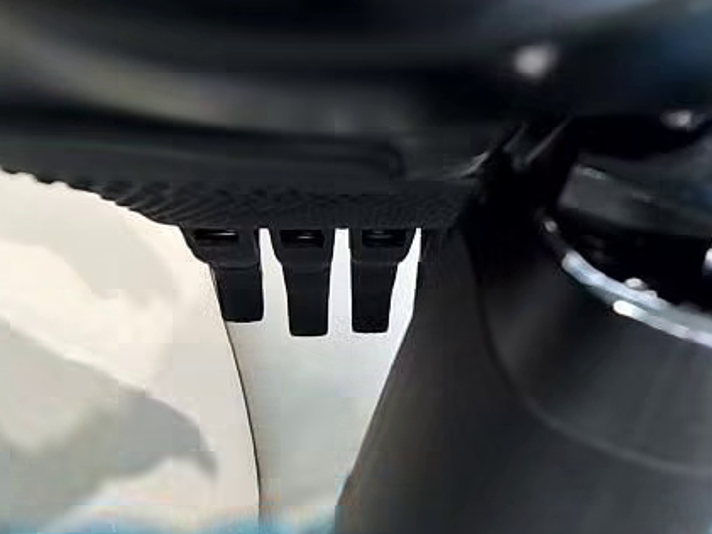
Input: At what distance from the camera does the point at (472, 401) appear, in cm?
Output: 6.9 centimetres from the camera.
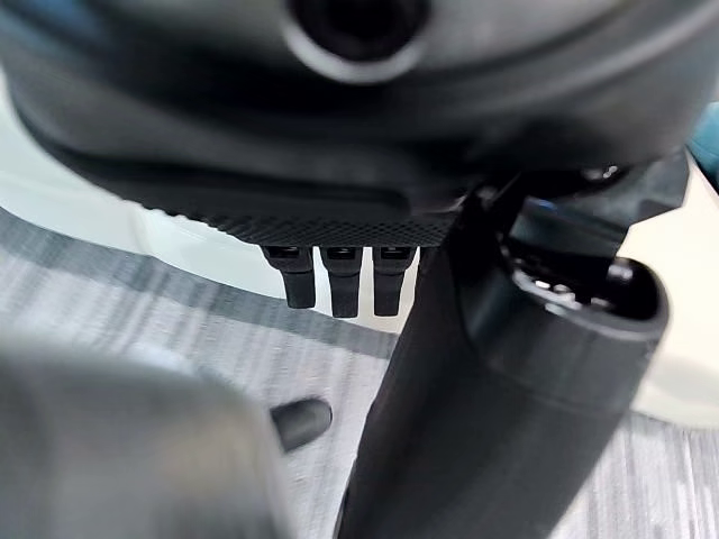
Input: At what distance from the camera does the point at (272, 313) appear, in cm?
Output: 62.8 centimetres from the camera.
